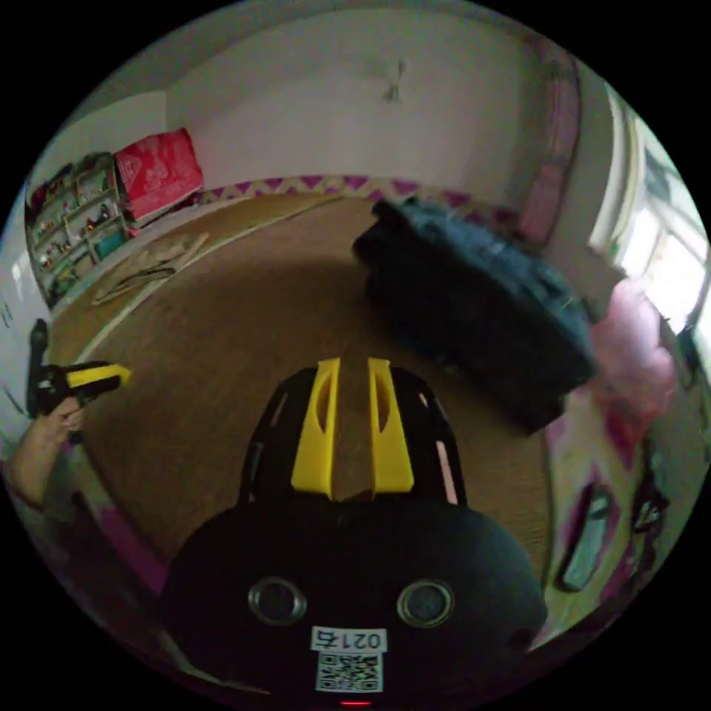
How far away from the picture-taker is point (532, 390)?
222mm

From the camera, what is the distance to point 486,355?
0.806ft

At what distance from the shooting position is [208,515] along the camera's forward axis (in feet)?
0.496

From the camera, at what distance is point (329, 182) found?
1372 millimetres

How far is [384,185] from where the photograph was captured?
1.280 m

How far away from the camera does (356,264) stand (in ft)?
1.667

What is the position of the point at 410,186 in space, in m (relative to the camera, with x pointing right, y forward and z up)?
(0.387, 1.229, 1.294)

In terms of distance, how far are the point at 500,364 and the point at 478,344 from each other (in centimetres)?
4.2

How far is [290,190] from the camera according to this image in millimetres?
1489

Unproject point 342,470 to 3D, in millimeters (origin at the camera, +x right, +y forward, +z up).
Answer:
(-17, 205, -116)

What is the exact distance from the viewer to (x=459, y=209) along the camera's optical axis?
121.8 cm

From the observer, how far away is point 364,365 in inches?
11.74

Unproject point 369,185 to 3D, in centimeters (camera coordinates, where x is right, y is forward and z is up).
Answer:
(8.7, 131.0, 135.6)
